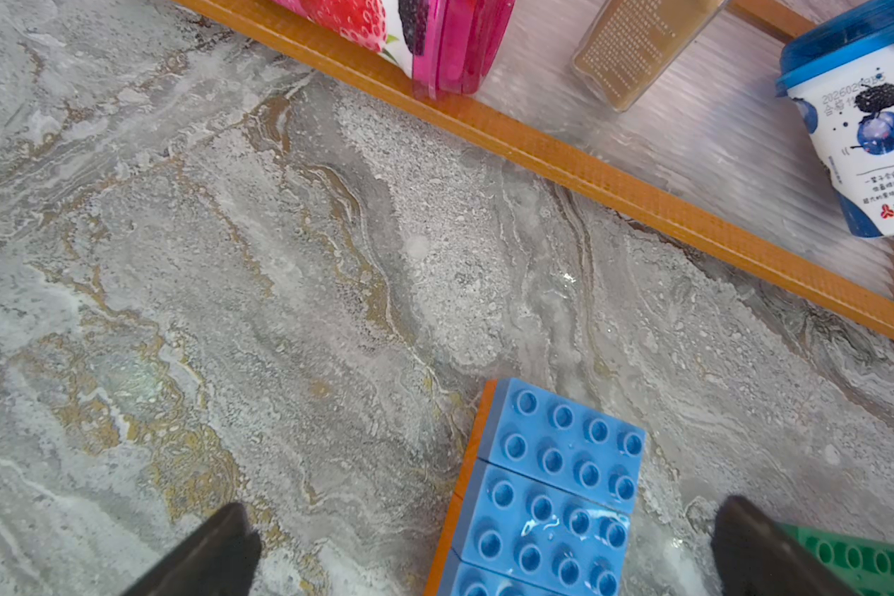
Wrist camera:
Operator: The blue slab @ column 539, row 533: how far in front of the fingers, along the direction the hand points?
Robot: about 2 in
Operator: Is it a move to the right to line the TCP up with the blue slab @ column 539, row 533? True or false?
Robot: true
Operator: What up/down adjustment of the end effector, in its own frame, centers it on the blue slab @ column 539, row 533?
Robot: 3 in down
